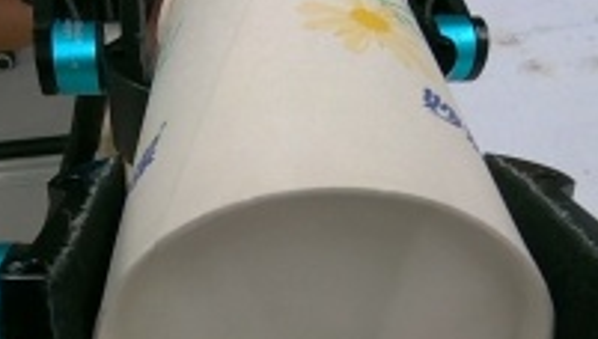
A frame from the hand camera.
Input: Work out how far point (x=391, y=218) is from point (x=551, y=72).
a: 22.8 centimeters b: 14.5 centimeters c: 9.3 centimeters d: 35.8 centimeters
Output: d
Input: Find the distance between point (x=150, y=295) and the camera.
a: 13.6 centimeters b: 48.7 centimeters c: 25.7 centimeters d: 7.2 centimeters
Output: d
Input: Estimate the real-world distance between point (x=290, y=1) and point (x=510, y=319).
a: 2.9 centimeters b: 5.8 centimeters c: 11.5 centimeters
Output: b
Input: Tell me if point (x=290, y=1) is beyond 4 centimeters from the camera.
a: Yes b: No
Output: a
